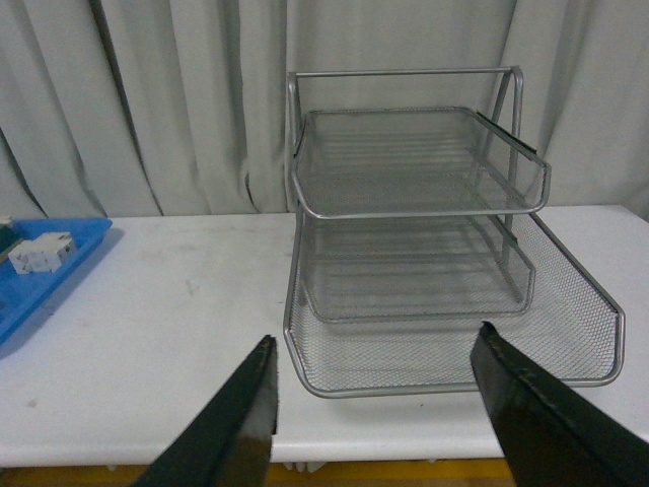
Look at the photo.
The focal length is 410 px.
[request] From where this photo was taken, how far away is the spot at column 512, row 442 in inches?
[reply] 3.2
[request] Tell me how far into the scene the spot at column 427, row 143 sits, measured from the camera. Report lengths in inches.
[reply] 26.3
[request] Could you figure out which of the spot at column 622, row 325 and the spot at column 512, row 152 is farther away?
[reply] spot at column 512, row 152
